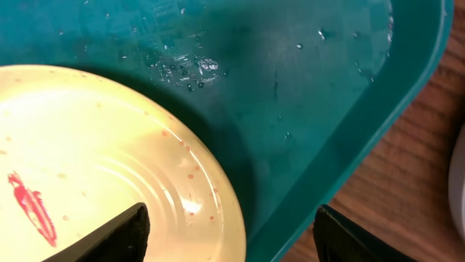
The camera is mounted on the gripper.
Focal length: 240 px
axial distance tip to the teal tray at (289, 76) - 1.9 in.
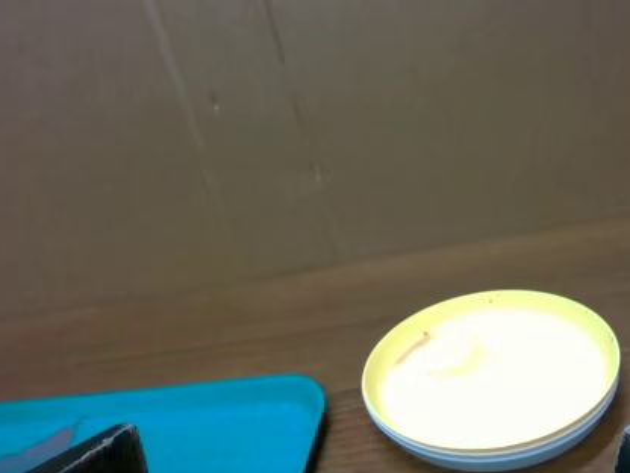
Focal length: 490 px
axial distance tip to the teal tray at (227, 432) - 9.0 in.
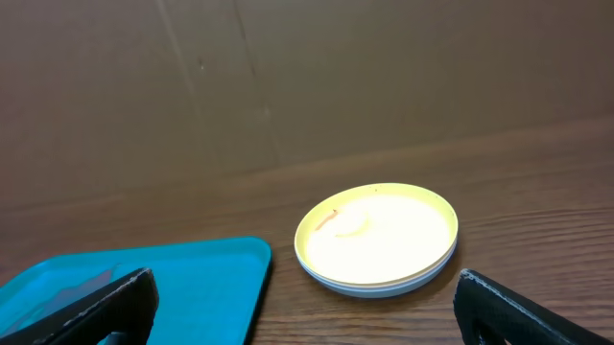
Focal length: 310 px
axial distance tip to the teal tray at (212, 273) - 9.0 in.
